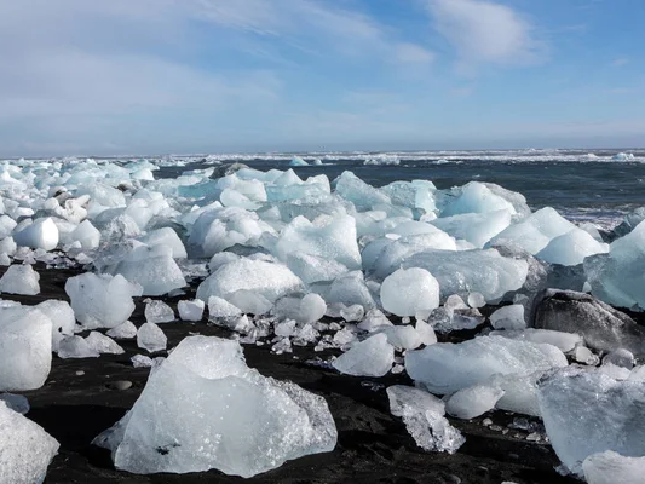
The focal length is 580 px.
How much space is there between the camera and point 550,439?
164 centimetres

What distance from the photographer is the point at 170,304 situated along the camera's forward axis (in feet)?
10.9

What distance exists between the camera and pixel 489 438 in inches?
67.8

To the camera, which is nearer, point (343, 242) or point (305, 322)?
point (305, 322)

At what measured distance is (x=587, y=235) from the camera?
4373 mm

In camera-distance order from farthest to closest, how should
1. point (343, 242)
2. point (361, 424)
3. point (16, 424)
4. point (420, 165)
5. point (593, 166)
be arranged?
point (420, 165) > point (593, 166) > point (343, 242) > point (361, 424) > point (16, 424)

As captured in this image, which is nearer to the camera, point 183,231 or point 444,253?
point 444,253

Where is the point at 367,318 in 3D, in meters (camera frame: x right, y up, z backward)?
(0.23, -0.39, -2.95)

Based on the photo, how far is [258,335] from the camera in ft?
8.85

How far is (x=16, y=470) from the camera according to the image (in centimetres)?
133

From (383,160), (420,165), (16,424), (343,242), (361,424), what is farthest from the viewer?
(383,160)

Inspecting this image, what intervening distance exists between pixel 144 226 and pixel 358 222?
2246 mm

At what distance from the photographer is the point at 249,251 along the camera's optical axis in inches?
181

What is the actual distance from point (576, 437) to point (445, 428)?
0.35m

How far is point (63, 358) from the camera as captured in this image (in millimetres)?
2231

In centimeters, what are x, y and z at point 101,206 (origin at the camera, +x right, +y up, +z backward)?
(-278, 45, -730)

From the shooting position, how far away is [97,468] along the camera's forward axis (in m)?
1.43

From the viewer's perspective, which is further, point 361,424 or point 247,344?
point 247,344

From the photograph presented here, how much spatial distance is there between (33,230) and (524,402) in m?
4.50

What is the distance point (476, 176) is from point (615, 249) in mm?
20186

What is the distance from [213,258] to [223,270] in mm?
998

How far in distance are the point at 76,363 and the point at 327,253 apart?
7.60 ft

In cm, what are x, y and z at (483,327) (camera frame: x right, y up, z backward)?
(83, -44, -299)
